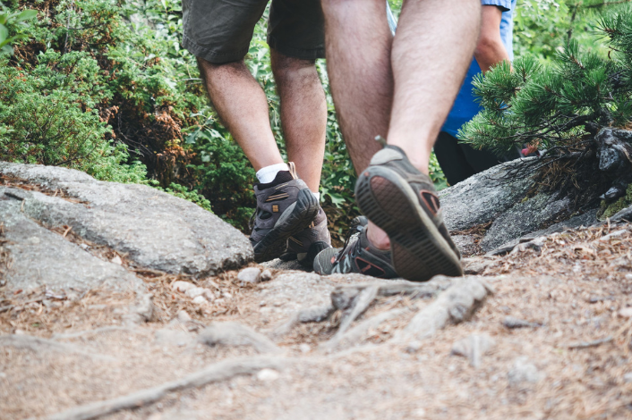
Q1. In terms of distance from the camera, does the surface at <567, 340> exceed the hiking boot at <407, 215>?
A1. No

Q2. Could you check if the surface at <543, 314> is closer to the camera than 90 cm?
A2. No

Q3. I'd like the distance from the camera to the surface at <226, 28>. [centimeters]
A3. About 189.9 cm.

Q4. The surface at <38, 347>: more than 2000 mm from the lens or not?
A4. No

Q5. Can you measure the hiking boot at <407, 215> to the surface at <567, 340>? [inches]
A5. The distance is about 14.2 in.

